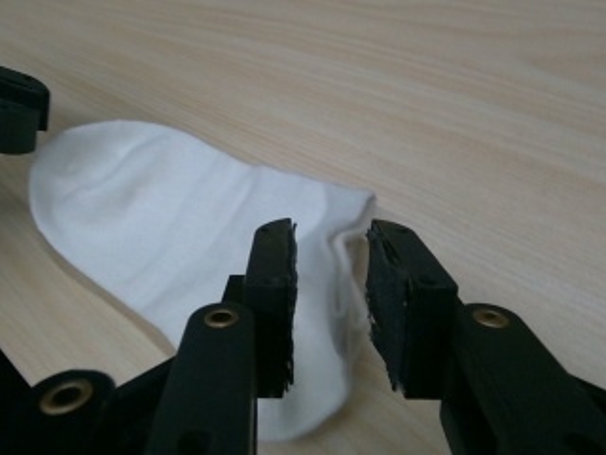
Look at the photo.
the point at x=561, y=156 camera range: 0.165 m.
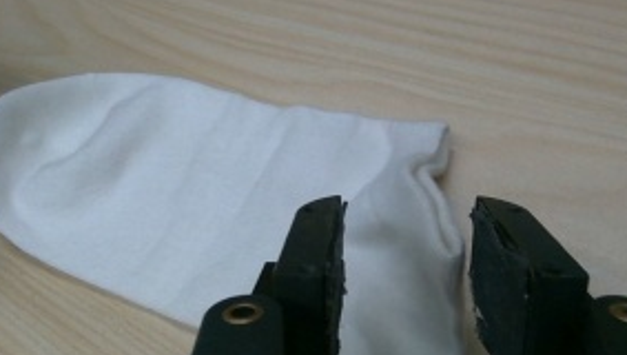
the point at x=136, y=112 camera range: 0.195 m.
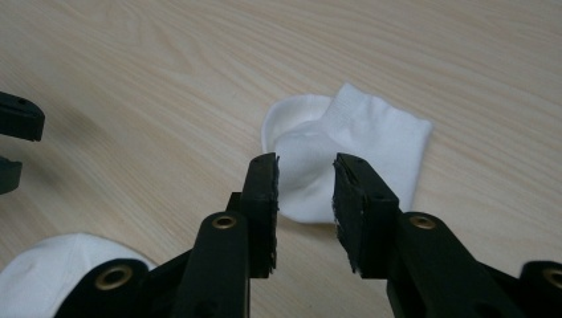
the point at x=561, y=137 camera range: 0.185 m.
